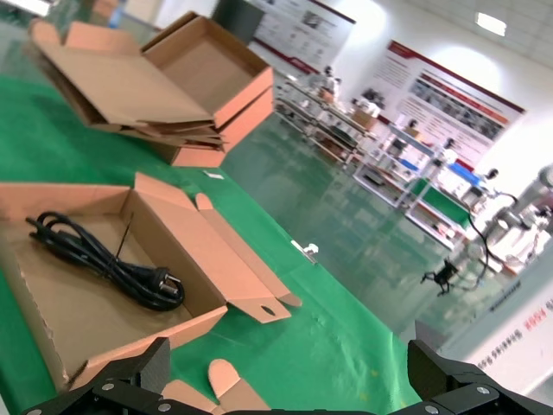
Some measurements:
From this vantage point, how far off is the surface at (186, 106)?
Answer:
about 66.7 centimetres
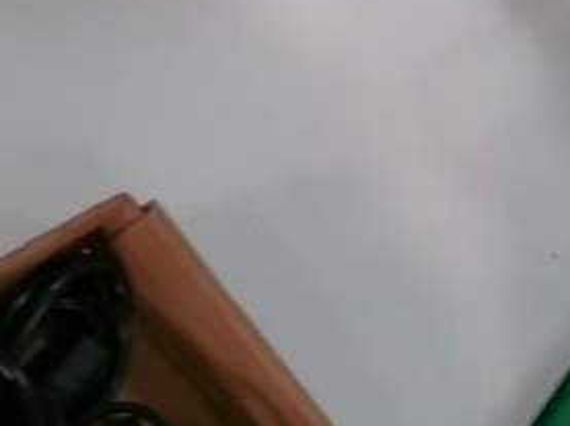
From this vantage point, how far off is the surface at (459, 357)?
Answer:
about 41.4 centimetres
